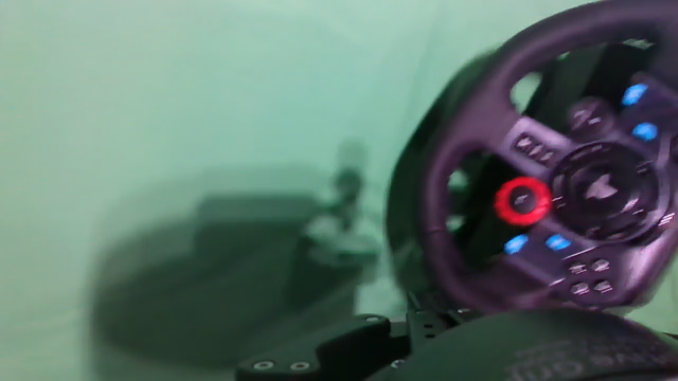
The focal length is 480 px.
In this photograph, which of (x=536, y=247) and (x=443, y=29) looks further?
(x=443, y=29)

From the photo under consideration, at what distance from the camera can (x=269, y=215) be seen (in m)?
0.45

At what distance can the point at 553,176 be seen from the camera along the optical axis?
0.36 meters

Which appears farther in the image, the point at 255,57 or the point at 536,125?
the point at 255,57

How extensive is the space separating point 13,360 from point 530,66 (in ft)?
1.63

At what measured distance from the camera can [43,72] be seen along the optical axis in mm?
386

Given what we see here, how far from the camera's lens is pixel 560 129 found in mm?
364

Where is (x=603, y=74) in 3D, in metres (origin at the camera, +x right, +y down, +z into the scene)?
(0.216, -0.099, 0.404)

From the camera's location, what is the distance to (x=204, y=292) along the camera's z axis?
444 mm

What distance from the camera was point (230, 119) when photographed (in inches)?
16.78

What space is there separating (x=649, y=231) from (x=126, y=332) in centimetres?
42.9

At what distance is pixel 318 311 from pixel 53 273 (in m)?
0.24

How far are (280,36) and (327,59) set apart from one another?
0.05 m

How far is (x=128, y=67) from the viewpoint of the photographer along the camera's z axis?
1.313 ft

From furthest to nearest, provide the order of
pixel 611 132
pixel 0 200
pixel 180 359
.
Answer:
pixel 180 359
pixel 0 200
pixel 611 132

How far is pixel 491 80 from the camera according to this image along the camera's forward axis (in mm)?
378

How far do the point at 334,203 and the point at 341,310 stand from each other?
0.359 ft

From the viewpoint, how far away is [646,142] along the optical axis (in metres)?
0.33

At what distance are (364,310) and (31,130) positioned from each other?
0.34 meters

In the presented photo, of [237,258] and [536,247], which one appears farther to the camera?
[237,258]

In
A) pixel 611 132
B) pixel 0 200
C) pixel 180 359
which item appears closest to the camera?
pixel 611 132

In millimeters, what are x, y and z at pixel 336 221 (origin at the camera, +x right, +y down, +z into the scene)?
(-9, 28, 465)

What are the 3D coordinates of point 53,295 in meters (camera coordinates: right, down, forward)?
(-0.251, 0.089, 0.413)
